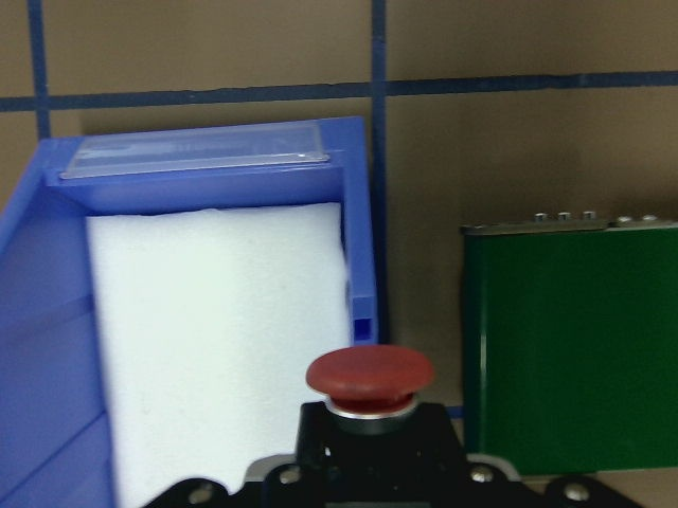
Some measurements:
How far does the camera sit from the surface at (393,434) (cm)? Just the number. 13.8
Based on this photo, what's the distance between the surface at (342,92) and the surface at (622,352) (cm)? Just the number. 24.7
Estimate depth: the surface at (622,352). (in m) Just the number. 0.297
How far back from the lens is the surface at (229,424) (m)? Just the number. 0.342
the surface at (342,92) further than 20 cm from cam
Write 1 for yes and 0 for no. 1
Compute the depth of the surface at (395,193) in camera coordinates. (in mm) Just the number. 353
